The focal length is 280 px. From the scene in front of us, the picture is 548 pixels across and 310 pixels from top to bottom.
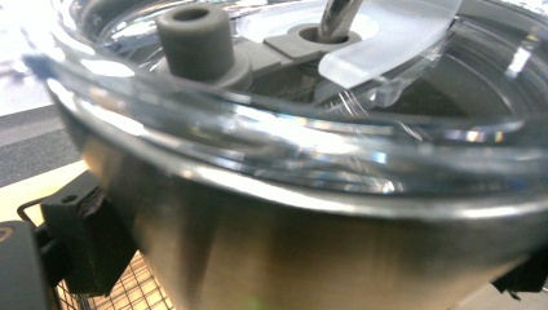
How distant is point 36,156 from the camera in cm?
129.1

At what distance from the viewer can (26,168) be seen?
1233mm

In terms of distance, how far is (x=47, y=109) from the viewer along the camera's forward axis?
1498mm

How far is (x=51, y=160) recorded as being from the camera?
127.9cm

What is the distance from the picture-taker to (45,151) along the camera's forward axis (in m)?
1.319

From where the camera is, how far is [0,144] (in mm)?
1341

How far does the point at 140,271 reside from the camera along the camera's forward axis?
0.286 m

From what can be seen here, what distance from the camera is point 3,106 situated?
1378 millimetres
